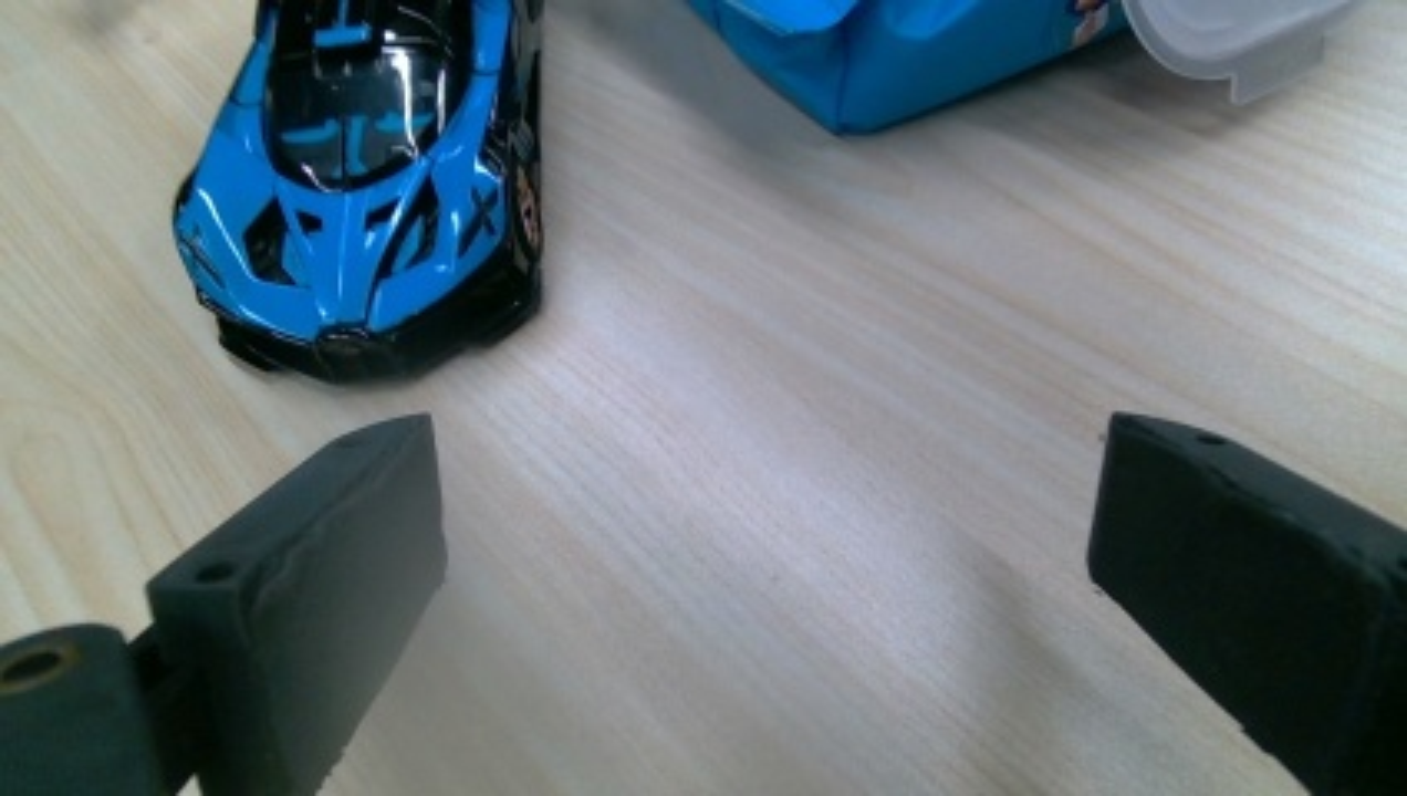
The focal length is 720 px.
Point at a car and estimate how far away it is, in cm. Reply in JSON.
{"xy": [366, 177], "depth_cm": 14.1}
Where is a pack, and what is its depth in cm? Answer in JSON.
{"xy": [897, 51], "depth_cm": 14.8}
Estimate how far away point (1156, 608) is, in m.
0.081
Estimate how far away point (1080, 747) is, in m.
0.104
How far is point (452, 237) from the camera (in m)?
0.136
